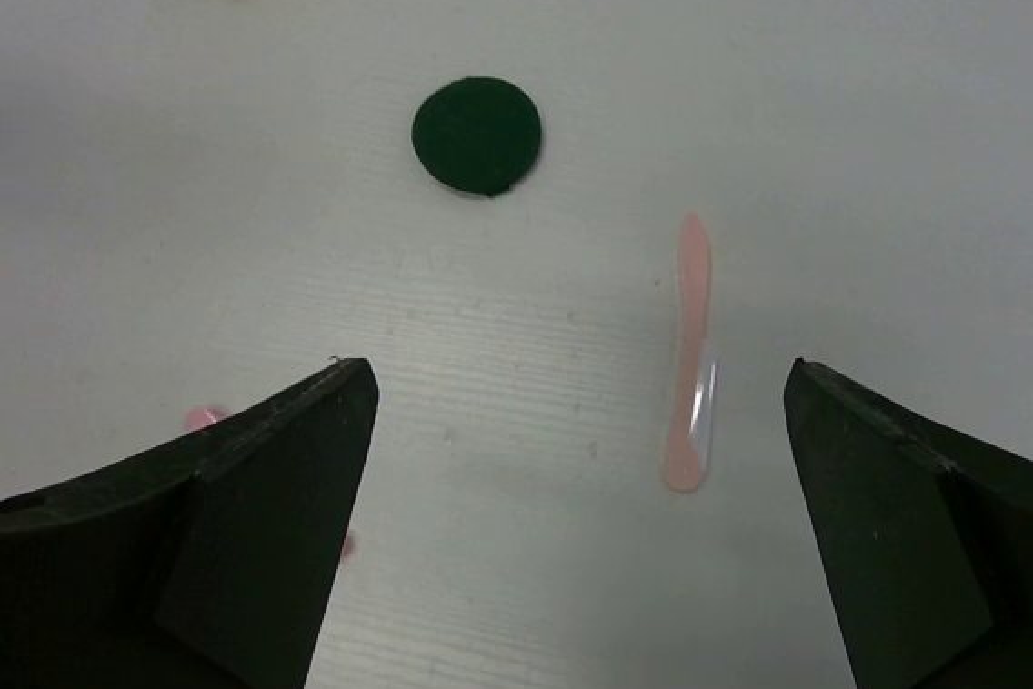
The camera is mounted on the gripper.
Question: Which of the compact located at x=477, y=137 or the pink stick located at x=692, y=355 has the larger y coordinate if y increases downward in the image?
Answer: The pink stick.

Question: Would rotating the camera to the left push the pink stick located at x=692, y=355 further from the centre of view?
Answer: Yes.

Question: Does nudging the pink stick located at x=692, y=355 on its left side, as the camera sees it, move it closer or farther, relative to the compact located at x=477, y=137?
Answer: Farther.

